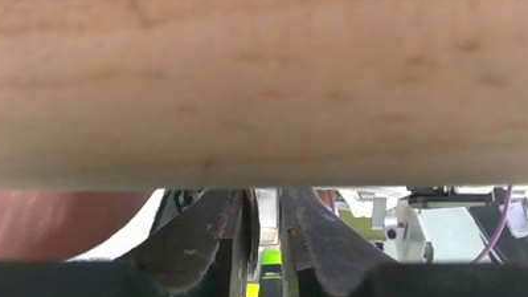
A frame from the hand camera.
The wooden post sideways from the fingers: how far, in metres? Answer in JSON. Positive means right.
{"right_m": 0.019}
